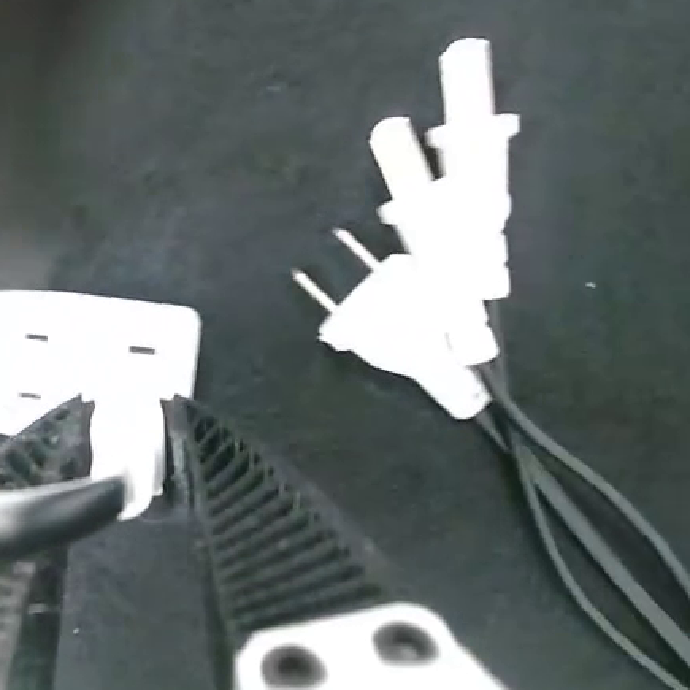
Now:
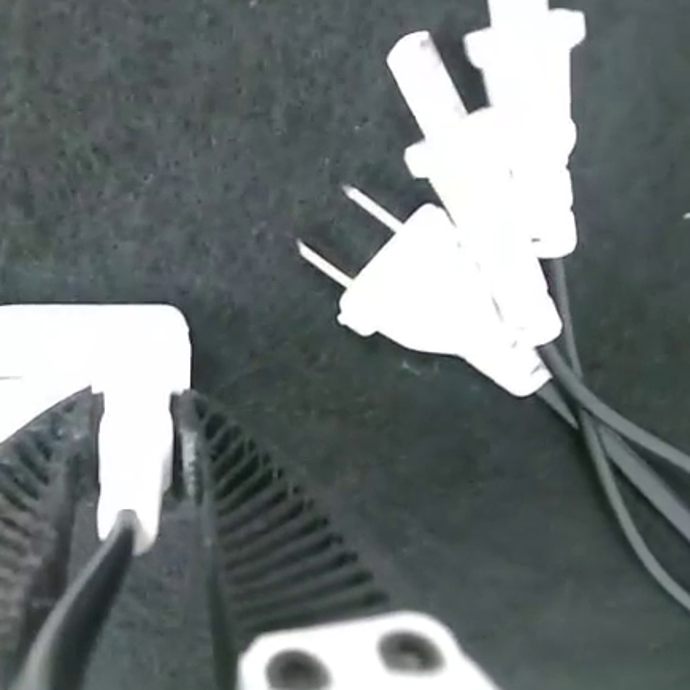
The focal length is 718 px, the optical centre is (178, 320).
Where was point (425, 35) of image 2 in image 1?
[402, 120]
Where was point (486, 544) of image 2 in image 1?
[430, 557]
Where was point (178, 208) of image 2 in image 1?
[201, 236]
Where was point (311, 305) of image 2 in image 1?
[301, 323]
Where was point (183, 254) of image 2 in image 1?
[201, 274]
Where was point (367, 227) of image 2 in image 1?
[351, 264]
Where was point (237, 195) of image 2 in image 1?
[249, 231]
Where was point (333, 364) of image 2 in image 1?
[313, 379]
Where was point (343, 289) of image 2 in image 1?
[328, 313]
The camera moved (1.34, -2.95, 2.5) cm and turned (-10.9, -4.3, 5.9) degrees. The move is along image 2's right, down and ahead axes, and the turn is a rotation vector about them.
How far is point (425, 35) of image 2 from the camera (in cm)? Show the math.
Match in image 1: (402, 120)
Lens distortion: small
Without the rotation = (402, 120) rotated by (10.9, 4.3, -5.9) degrees = (452, -74)
Disparity in y = -74 - 35 = -109 px
Pixels from centre = -74 - 320 = -394 px
Depth = (focal length * move down - pixels from centre * move ahead) / disparity = (718 * (-2.95) - (-394) * 2.5) / (-109) = (-2118.1 - (-985)) / (-109) = -1133.1 / (-109) = 10.4 cm
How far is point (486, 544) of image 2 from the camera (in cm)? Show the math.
Match in image 1: (430, 557)
Lens distortion: small
Without the rotation = (430, 557) rotated by (10.9, 4.3, -5.9) degrees = (497, 389)
Disparity in y = 389 - 544 = -155 px
Pixels from centre = 389 - 320 = 69 px
Depth = (focal length * move down - pixels from centre * move ahead) / disparity = (718 * (-2.95) - 69 * 2.5) / (-155) = (-2118.1 - 172.5) / (-155) = -2290.6 / (-155) = 14.8 cm
